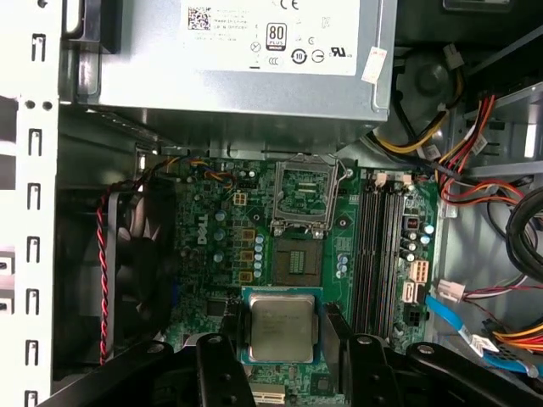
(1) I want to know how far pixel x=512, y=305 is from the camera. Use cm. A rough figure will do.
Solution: 31 centimeters
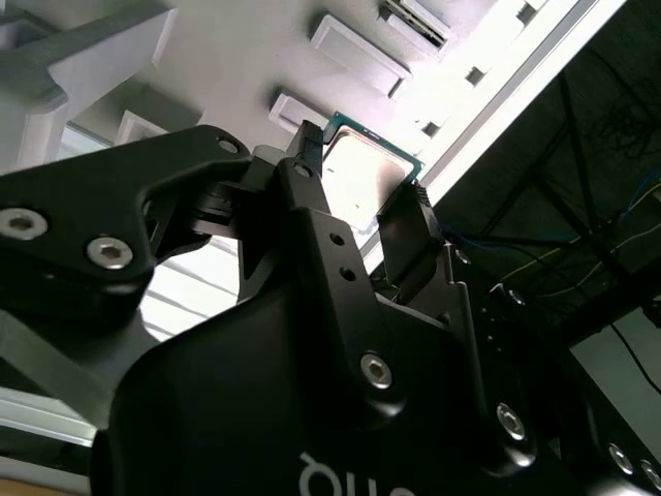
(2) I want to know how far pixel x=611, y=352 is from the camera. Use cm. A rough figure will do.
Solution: 111 centimeters
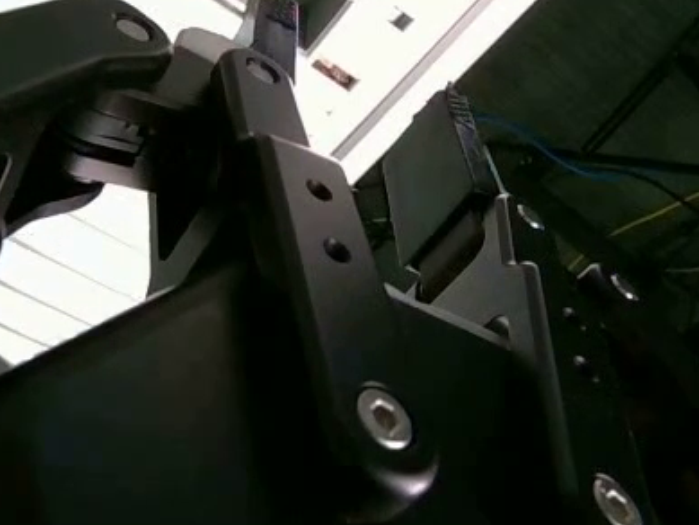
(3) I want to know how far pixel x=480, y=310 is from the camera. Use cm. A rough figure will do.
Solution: 11 centimeters
